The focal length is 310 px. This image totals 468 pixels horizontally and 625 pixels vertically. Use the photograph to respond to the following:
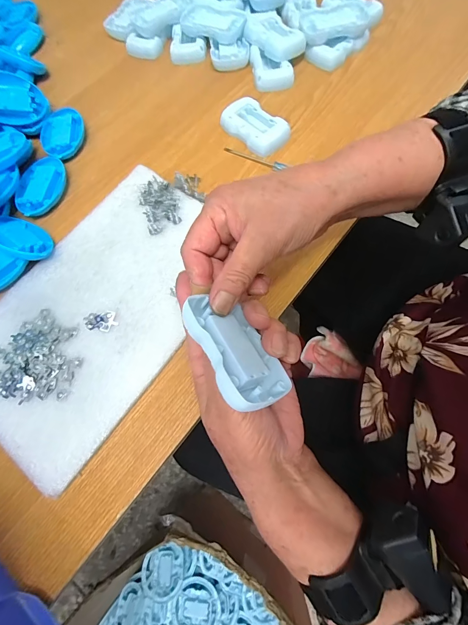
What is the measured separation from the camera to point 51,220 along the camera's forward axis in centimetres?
36.7

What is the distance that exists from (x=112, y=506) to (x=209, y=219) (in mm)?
244

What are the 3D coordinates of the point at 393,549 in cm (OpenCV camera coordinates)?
(9.8, 14.5, 18.8)

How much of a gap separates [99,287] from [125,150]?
0.203m

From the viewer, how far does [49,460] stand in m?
0.264

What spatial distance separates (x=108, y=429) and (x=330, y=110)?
45.6cm

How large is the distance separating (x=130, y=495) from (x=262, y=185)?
0.266 meters

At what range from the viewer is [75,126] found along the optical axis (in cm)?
40.7

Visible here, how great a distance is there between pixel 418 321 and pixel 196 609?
792mm

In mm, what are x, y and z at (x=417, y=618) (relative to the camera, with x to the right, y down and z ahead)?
(120, 200, 200)

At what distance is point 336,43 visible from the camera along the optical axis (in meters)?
0.428

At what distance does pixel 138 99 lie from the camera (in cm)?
45.0

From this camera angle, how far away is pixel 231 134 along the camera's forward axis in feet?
1.302

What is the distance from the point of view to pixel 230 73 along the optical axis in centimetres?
44.1

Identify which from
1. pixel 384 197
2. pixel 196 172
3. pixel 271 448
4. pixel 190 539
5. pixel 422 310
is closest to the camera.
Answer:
pixel 271 448

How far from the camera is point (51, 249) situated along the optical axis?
0.337m

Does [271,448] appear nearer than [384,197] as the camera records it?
Yes

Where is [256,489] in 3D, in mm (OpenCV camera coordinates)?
(16, 122, 211)

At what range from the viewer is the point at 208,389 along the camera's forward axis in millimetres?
214

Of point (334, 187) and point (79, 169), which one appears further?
point (79, 169)

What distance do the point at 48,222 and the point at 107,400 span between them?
23.3 centimetres

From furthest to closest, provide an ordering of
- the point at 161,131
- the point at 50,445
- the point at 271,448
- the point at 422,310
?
the point at 161,131, the point at 422,310, the point at 50,445, the point at 271,448

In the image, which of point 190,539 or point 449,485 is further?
point 190,539
